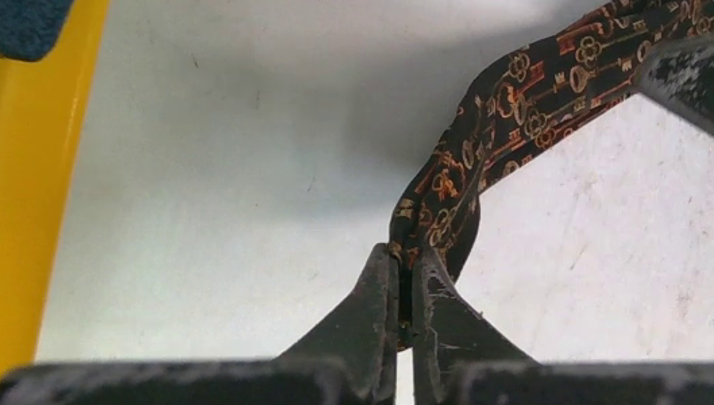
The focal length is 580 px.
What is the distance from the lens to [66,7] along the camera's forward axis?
2.93 inches

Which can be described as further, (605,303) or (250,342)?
(605,303)

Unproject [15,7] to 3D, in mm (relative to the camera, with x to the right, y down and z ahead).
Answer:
(-41, -24, 74)

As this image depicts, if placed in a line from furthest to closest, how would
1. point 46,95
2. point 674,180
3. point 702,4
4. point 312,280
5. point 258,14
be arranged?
point 674,180 > point 702,4 > point 312,280 > point 258,14 > point 46,95

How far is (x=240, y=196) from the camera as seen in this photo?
17.6 cm

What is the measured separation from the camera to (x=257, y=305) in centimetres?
18.5

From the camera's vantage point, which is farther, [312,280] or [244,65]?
[312,280]

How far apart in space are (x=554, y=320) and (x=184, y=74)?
0.602 ft

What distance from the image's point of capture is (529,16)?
0.214 meters

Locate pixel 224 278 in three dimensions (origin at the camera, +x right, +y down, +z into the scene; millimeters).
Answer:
(-39, 23, 178)

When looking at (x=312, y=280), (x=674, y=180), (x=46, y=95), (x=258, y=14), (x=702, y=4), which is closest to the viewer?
(x=46, y=95)

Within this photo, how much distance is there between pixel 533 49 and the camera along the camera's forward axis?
214 mm

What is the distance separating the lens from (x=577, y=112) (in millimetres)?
221

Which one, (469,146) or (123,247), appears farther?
(469,146)

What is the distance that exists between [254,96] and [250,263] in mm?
50

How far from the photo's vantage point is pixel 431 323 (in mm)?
92

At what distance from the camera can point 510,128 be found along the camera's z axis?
0.205 meters

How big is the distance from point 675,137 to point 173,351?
0.799 ft

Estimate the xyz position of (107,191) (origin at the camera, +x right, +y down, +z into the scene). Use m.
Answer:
(-0.065, -0.003, 0.159)

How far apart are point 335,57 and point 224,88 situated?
0.118 feet

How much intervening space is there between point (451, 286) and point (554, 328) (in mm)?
164

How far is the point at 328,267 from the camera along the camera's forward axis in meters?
0.194

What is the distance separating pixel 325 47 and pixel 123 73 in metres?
0.058
